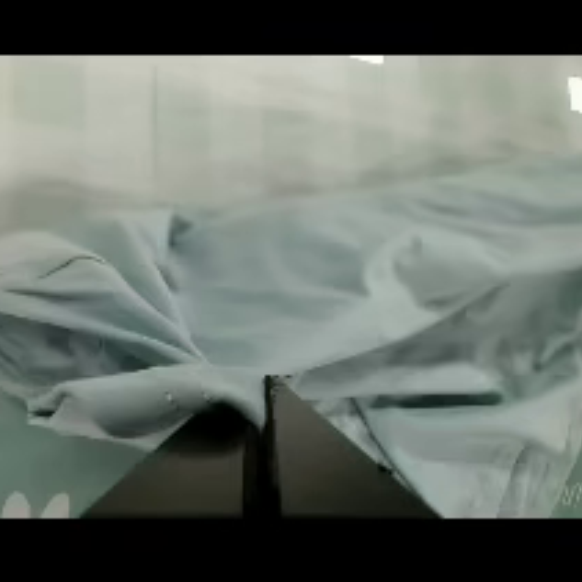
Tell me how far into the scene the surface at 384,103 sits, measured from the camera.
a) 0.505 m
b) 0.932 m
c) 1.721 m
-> a
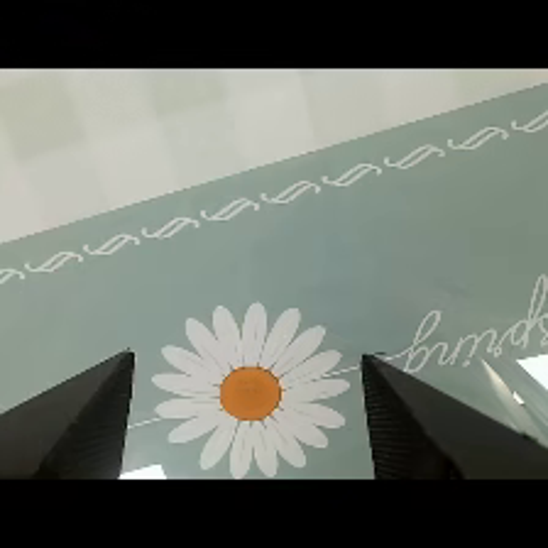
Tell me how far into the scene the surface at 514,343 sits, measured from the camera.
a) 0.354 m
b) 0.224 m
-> a
